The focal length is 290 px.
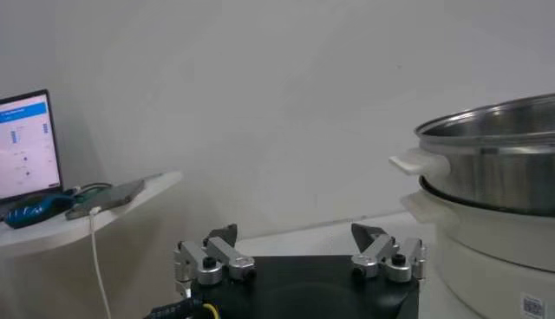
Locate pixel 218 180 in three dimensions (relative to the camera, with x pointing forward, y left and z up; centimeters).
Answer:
(71.4, 15.3, -4.6)

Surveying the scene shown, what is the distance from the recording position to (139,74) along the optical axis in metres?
0.692

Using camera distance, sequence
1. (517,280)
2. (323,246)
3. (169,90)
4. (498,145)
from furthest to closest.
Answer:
1. (169,90)
2. (323,246)
3. (517,280)
4. (498,145)

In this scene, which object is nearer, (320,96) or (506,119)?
(506,119)

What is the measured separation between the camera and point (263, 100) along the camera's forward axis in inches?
26.08

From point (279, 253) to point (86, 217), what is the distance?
36.2 cm

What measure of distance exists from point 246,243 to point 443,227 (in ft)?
1.497

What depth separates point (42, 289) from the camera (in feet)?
2.824

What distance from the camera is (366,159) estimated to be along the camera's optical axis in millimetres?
656

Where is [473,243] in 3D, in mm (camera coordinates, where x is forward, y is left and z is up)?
(308, -210, -88)

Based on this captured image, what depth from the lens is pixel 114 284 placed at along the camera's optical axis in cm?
81.7

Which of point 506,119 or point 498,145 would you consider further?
point 506,119

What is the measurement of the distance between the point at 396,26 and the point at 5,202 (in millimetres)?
958

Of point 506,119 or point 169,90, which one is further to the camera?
point 169,90

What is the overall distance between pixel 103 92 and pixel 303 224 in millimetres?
602

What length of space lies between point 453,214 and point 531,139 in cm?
11.4

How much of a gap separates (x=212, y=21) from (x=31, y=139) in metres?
0.501

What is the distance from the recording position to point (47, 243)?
318 mm

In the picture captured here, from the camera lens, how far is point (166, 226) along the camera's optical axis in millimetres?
758

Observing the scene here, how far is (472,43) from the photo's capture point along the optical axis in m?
0.581

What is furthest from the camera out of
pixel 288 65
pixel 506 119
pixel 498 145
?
pixel 288 65

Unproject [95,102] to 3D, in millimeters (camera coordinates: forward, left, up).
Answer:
(721, 471, 152)

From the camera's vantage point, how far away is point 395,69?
61.1 centimetres
